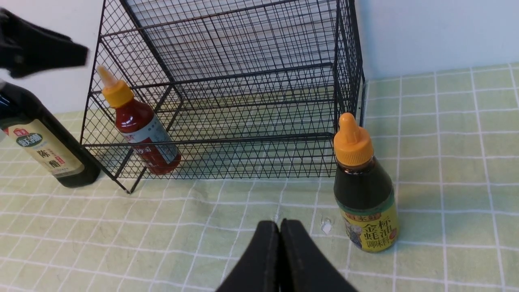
**The small dark bottle at (363, 187) — how wide is it in reality?**
roughly 5.0 centimeters

**I'd like the distance from the camera to the small dark bottle at (363, 187).**
About 32.0 centimeters.

